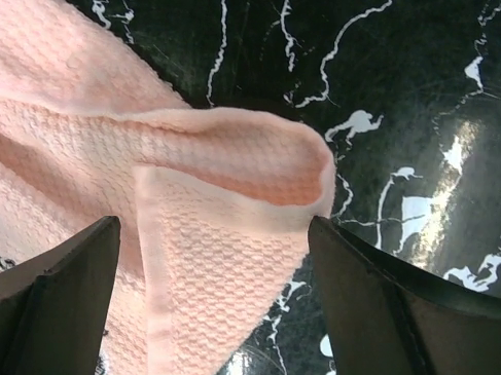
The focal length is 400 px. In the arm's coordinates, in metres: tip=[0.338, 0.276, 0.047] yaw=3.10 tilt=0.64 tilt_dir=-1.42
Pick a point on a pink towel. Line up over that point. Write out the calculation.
Pink towel: pixel (30, 126)
Going straight down, the gripper lands at: (220, 210)
Offset right in the image ≈ -0.082 m
Offset up in the image ≈ 0.034 m
Image right, in the arm's axes = (cos(yaw), sin(yaw)) = (cos(3.10), sin(3.10)) = (-0.999, 0.042)
Image up, in the arm's axes = (-sin(yaw), cos(yaw)) = (-0.042, -0.999)
Move = offset right · image right + offset up · image up = -0.082 · (-0.999, 0.042) + 0.034 · (-0.042, -0.999) = (0.080, -0.037) m
Target = tip + move = (0.338, 0.276) + (0.080, -0.037) = (0.418, 0.239) m
Distance to move = √(0.080² + (-0.037)²) = 0.088 m
Lined up already (within 0.02 m)? 0.088 ≥ 0.02, so no
